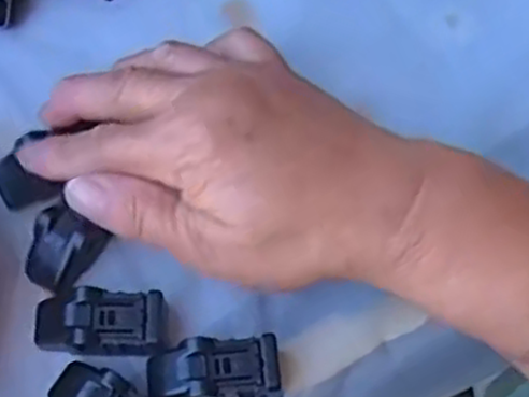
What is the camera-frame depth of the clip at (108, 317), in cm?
31.6
